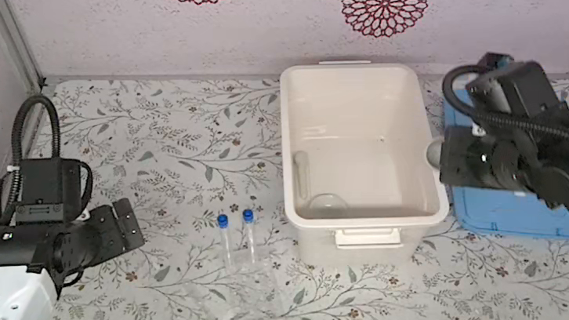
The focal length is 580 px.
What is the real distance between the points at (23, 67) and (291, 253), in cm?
70.0
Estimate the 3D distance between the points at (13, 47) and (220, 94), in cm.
42.7
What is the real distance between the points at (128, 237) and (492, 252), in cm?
60.2
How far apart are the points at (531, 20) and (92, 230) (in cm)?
93.9
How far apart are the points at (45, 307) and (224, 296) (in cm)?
42.3
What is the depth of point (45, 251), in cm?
54.1
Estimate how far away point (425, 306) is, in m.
0.925
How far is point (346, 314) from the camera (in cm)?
91.5
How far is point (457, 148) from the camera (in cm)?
62.6
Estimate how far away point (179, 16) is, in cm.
116.2
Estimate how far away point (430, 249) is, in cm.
99.1
